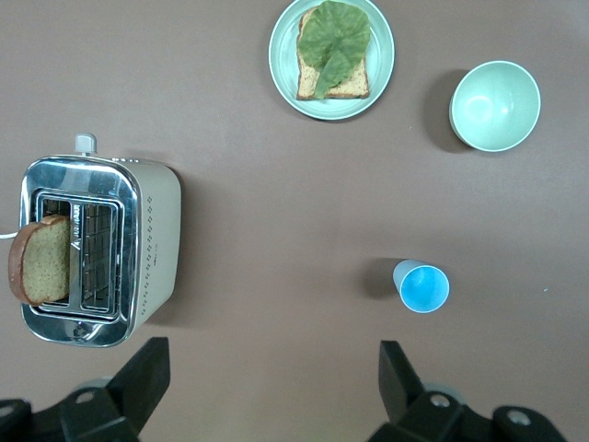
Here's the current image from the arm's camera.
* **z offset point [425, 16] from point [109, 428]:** 489 millimetres
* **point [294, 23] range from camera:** 564 millimetres
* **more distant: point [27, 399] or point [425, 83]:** point [27, 399]
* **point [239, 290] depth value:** 645 millimetres
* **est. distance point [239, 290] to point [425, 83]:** 478 millimetres
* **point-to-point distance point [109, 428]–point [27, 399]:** 809 millimetres
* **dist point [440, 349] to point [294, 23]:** 620 millimetres
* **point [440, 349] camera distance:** 657 millimetres
